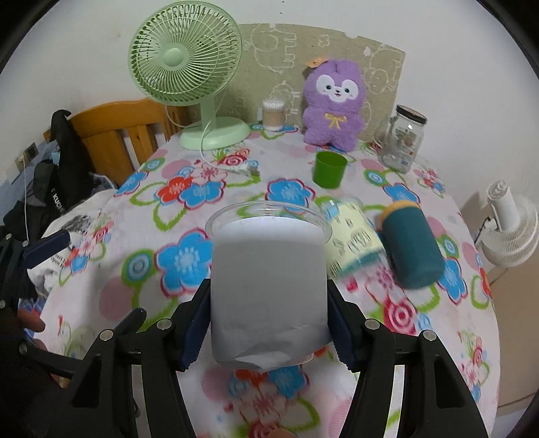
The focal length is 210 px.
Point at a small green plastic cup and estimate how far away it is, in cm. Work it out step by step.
Location: (329, 168)
Opposite edges: (313, 167), (344, 173)
Size in the image = sqrt((344 - 313)^2 + (173 - 167)^2) = 32 px
Actual size: about 4.9 cm
Depth = focal length * actual size / size in the image = 210 * 4.9 / 32 = 32.2 cm
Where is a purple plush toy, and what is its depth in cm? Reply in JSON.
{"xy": [332, 104], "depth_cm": 35.4}
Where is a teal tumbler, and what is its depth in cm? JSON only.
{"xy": [413, 248], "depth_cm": 19.2}
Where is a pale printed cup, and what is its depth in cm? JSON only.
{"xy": [354, 239], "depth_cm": 17.7}
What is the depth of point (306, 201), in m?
0.302
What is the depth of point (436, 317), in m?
0.178
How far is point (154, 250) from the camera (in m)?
0.238
